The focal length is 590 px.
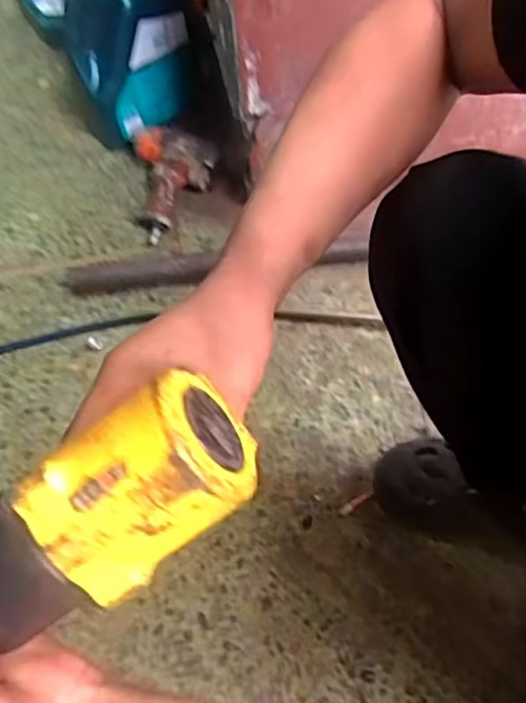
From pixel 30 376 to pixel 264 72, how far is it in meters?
0.526

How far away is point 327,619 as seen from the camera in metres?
0.682

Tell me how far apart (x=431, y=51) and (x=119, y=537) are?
0.347 metres

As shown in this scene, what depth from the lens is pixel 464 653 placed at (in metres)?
0.659

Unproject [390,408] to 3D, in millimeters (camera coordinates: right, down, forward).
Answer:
(176, 77, 805)

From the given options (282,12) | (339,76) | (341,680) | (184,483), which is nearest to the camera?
(184,483)

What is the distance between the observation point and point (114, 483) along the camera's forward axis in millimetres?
247

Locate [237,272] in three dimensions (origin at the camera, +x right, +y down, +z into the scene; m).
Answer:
(-0.014, -0.046, 0.341)

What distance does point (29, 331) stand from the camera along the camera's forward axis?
0.897 metres

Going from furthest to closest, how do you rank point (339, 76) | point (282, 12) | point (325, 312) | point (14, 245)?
point (14, 245)
point (325, 312)
point (282, 12)
point (339, 76)

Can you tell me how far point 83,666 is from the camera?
294 millimetres

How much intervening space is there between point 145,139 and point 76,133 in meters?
0.181

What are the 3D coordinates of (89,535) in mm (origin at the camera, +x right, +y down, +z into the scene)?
(-69, 74, 249)

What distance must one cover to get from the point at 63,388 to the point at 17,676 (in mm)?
601

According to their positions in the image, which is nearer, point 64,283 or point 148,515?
point 148,515

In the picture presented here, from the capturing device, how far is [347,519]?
738mm

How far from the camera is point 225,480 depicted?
0.252 metres

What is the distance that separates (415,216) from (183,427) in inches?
11.42

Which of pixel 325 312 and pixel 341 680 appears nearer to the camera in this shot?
pixel 341 680

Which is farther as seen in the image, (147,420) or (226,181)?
(226,181)

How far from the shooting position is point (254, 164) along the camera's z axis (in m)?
0.908

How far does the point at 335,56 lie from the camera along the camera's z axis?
0.377 metres

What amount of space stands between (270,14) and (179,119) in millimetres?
449
